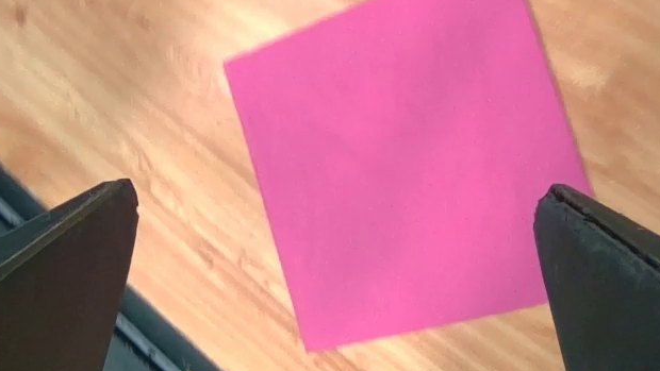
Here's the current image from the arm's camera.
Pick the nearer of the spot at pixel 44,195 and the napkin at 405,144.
The napkin at 405,144.

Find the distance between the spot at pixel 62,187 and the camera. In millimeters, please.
About 540 millimeters.

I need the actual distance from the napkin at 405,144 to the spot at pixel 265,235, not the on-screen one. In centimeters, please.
About 11.6 centimeters.

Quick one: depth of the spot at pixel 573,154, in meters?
About 0.374 meters.

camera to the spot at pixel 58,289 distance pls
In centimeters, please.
About 11.4 centimeters.

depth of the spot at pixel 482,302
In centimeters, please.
About 40.5 centimeters.

